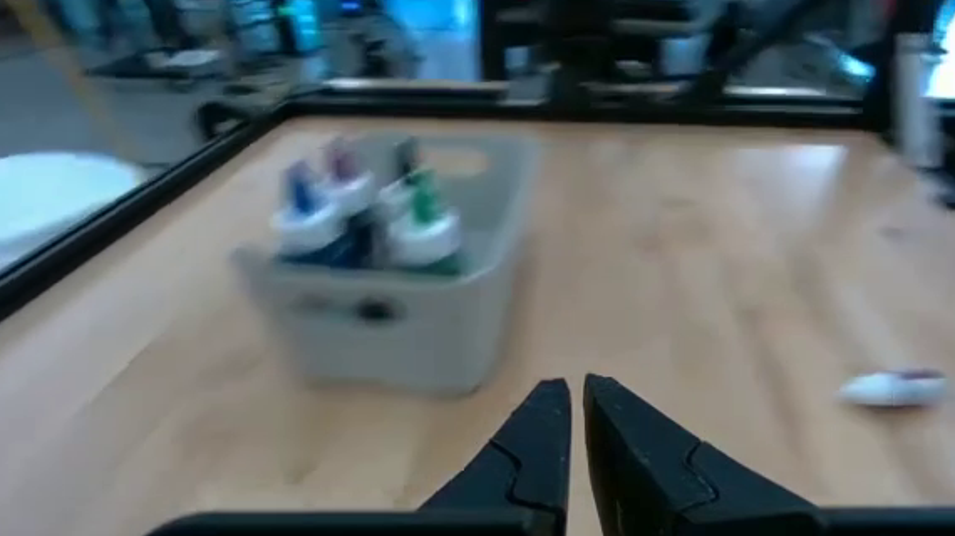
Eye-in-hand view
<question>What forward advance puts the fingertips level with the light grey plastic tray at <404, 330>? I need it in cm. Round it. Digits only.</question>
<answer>15</answer>
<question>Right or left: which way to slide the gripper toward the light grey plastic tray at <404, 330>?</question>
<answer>left</answer>
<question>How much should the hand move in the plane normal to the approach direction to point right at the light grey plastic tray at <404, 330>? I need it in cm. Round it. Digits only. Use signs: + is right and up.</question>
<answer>[-7, -5]</answer>
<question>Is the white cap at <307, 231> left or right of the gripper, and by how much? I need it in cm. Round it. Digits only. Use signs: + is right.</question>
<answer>-11</answer>
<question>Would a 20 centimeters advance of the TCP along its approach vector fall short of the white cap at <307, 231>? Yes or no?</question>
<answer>No</answer>
